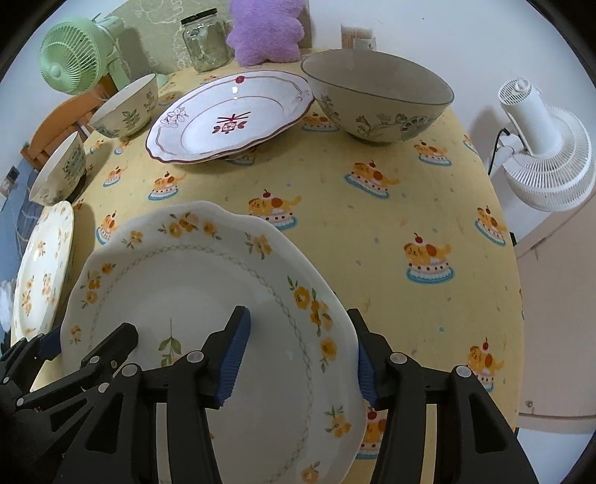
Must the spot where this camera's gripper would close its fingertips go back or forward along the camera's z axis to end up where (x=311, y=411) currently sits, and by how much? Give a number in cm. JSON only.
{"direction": "back", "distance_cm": 3.9}

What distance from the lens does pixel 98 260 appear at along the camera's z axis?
0.124 metres

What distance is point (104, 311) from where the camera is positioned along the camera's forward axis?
0.413ft

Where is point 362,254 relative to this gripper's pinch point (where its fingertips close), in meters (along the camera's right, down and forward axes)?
(0.041, -0.037, 0.014)

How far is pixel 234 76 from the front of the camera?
21.9cm

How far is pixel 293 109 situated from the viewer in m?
0.182

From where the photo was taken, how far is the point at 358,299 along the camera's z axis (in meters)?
0.132

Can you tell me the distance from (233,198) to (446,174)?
7.38 inches

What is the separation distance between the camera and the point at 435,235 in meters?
0.144

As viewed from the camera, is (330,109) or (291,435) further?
(330,109)

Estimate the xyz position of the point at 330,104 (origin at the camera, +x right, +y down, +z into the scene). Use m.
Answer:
(0.025, -0.109, 0.139)

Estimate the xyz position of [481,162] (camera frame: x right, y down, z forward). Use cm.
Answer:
(20.0, -10.1, 17.3)

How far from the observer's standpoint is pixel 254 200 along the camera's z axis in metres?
0.168

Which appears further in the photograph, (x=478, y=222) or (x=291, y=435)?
(x=478, y=222)

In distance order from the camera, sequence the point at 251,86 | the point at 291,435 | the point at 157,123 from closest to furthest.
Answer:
the point at 291,435, the point at 157,123, the point at 251,86

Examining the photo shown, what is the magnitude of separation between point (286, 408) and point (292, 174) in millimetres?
162

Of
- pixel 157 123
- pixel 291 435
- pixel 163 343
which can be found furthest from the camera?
pixel 157 123

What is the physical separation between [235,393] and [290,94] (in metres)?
0.262

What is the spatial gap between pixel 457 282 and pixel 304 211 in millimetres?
120

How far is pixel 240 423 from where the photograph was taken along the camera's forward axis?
100mm

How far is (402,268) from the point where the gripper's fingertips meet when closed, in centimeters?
7.3

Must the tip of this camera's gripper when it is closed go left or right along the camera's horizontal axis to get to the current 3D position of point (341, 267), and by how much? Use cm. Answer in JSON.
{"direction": "right", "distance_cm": 2.7}

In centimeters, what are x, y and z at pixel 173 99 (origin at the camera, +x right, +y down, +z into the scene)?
(-20.9, -26.6, 28.2)

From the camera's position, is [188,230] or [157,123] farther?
[157,123]

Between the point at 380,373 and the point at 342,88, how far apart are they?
15.3cm

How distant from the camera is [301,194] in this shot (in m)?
0.166
